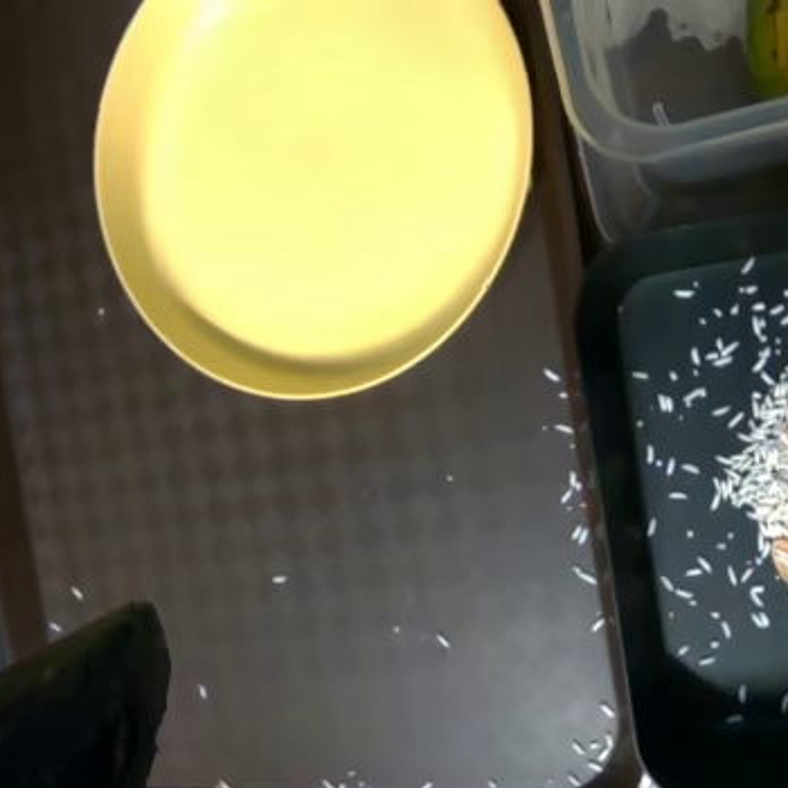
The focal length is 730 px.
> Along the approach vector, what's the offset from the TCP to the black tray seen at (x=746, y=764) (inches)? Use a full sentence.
The axial distance from the jaws to the black tray seen at (x=746, y=764) is 4.3 inches.
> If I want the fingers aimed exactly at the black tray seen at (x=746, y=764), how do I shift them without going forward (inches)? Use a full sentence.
In the plane perpendicular to the gripper's axis, the tool must move to align with the black tray seen at (x=746, y=764) by 3.7 inches right and 6.0 inches down.
